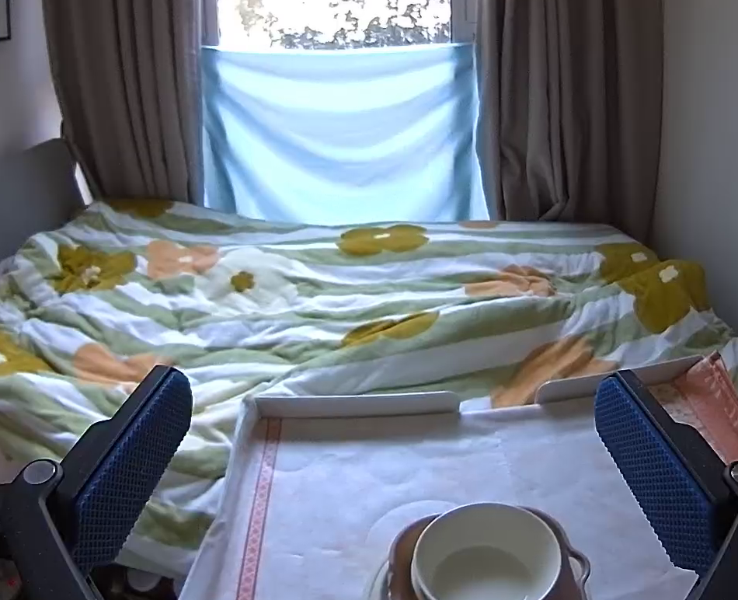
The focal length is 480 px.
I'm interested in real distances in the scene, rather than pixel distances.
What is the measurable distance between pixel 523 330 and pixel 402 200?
3.345 feet

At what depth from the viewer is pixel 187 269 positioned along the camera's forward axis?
143.2 centimetres

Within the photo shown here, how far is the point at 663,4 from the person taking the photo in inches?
52.28

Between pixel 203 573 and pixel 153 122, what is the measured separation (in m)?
1.66

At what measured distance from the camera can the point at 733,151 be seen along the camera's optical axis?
113.9cm

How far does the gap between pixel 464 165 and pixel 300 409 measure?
1.51 meters

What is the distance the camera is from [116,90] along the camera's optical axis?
5.053 feet

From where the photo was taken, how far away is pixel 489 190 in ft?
6.09

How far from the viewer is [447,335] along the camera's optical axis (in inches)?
42.05

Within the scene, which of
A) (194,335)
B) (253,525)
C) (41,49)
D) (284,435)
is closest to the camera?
(253,525)

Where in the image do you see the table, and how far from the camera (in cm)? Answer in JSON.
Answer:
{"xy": [318, 537], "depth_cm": 51.7}

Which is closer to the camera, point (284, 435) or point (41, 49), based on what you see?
point (284, 435)

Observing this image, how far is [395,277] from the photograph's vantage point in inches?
55.86

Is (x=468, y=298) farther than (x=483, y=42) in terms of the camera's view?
No

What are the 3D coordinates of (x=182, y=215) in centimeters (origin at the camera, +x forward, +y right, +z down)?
(177.9, -74.1, -31.7)

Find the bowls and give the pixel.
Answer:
[485,568]

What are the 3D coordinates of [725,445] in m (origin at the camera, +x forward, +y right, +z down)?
(0.522, 0.499, 0.229)

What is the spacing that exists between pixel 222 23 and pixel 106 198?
868 mm

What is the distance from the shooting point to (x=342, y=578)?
1.536ft
